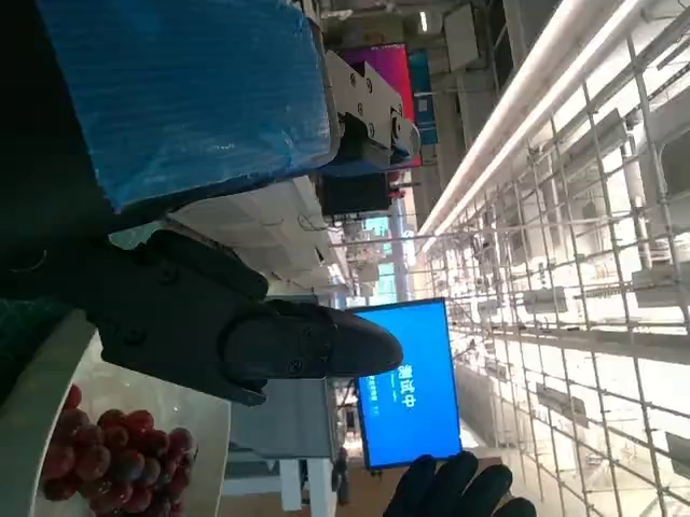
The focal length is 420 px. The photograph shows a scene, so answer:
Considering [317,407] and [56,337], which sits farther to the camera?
[317,407]

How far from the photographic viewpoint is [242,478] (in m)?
1.339

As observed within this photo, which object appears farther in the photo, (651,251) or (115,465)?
(651,251)

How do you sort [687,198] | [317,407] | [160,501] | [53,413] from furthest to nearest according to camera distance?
[687,198], [317,407], [160,501], [53,413]

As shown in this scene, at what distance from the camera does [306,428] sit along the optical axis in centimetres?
106.8

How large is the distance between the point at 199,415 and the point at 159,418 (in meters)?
0.036

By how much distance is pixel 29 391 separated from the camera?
217mm

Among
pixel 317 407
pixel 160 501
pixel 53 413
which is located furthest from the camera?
pixel 317 407

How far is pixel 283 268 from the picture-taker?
314.3 centimetres

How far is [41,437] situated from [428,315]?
4.083 feet

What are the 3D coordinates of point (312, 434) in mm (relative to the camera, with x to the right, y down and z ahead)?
(-79, 439, 1066)

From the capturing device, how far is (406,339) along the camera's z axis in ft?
4.473

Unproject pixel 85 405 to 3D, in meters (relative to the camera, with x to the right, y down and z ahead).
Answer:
(-0.180, 0.101, 0.293)

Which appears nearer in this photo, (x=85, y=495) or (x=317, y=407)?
(x=85, y=495)

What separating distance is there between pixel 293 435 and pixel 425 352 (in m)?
0.506

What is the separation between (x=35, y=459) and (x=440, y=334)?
126.4 centimetres

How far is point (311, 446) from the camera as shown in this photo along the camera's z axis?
1072mm

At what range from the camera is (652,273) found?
3.012m

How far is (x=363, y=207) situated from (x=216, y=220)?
77.1cm

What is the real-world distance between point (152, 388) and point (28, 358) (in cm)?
13.6

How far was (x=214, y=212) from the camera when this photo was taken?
2071 mm

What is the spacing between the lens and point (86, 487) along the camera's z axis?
242 mm

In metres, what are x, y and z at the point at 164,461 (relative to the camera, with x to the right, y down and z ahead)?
(-0.120, 0.134, 0.280)
